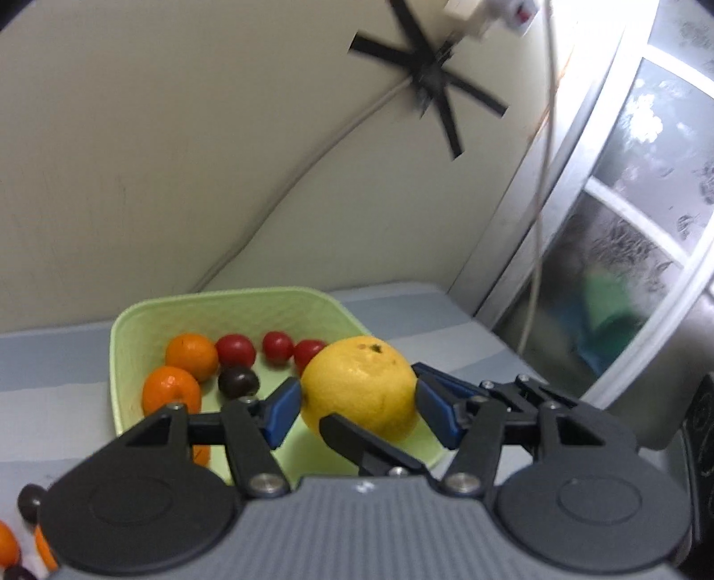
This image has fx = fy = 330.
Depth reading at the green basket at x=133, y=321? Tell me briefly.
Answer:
Somewhere near 6.8 inches.
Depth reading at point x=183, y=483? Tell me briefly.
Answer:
Somewhere near 2.1 inches.
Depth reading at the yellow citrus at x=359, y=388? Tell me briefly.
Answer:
Somewhere near 5.0 inches.
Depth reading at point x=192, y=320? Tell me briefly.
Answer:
Somewhere near 8.2 inches.
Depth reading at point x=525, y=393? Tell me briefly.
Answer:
Somewhere near 5.2 inches.
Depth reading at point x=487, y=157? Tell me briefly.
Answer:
Somewhere near 14.8 inches.
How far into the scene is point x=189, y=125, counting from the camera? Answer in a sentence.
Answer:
That's 6.9 inches.
